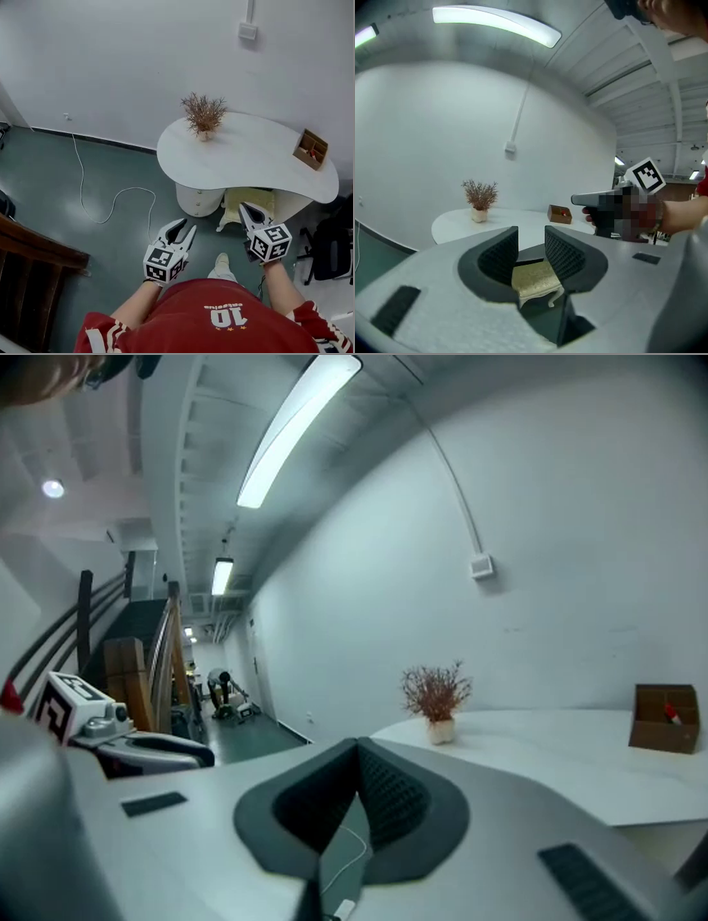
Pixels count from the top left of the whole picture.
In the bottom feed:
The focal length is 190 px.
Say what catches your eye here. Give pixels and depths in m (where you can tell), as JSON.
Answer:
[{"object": "wooden box", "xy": [665, 716]}, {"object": "pot", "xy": [441, 732], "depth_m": 0.548}]

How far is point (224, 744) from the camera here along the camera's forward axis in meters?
2.258

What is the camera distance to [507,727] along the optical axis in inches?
20.54

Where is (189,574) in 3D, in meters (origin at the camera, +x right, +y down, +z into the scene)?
(-2.627, -1.033, 2.467)

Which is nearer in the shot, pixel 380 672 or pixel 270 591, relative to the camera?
pixel 380 672

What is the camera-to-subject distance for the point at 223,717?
346.9 cm

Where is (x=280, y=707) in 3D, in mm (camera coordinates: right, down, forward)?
(-1074, 1015, 2637)

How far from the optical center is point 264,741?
230.2 cm

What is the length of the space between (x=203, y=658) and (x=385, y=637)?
5.586 m

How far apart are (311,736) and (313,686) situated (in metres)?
0.671

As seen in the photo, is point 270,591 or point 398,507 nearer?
point 398,507

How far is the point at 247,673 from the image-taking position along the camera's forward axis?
4.262 m

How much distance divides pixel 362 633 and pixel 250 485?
4.101 ft

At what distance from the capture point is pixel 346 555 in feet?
4.225

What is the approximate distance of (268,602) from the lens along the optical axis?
2.553 m

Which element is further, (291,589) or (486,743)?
(291,589)

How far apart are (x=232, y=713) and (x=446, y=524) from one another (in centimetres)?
459.6

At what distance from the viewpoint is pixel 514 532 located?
0.558m
